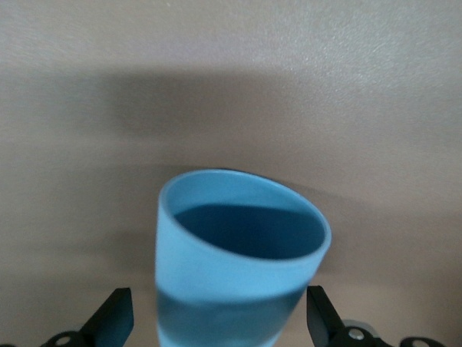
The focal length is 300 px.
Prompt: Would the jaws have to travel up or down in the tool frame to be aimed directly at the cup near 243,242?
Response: Shift up.

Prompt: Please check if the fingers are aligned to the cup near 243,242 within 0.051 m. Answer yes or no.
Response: Yes

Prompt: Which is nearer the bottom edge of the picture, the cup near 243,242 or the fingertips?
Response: The fingertips are nearer the bottom of the picture than the cup near 243,242.

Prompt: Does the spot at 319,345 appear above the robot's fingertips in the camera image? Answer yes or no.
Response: No.

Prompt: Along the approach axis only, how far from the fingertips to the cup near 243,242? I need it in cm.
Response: Still 0.6 cm.

